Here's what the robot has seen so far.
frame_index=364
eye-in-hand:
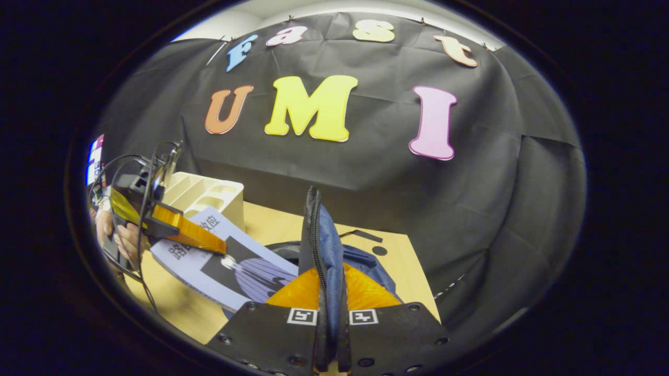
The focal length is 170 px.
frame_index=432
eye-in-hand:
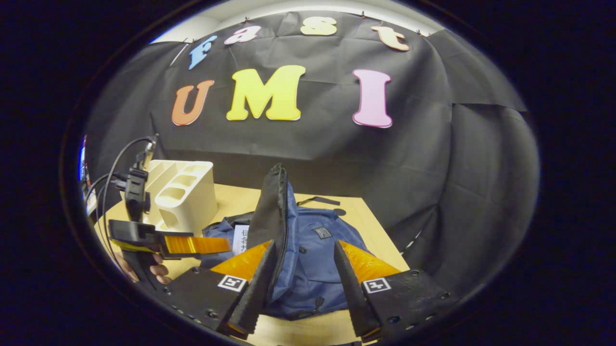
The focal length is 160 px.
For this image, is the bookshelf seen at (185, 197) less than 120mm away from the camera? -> No
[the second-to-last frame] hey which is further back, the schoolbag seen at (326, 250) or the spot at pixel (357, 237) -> The spot at pixel (357, 237)
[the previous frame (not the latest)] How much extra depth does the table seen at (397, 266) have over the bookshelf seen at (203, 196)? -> 102mm
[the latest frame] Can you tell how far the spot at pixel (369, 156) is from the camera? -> 591mm
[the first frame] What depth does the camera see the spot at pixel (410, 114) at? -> 462mm
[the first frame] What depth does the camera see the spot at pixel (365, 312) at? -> 61mm
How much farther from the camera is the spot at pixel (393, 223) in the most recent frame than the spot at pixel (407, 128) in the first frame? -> 156mm
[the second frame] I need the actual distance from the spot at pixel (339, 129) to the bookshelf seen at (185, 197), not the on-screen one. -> 571mm
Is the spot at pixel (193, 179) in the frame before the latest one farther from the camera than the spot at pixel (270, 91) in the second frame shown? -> No
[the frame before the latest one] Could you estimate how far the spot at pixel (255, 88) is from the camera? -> 558mm
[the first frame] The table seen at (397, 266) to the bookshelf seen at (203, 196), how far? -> 627mm
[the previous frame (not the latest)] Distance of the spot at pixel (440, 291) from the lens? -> 571mm
